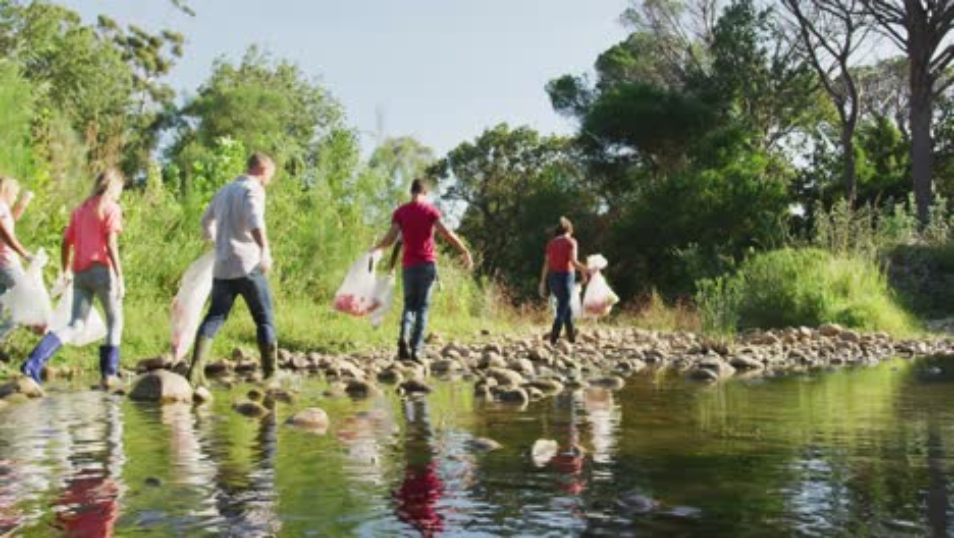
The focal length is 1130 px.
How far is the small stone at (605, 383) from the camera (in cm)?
870.3
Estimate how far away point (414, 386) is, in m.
8.164
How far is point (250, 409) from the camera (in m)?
6.691
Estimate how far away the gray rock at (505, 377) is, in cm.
844.5
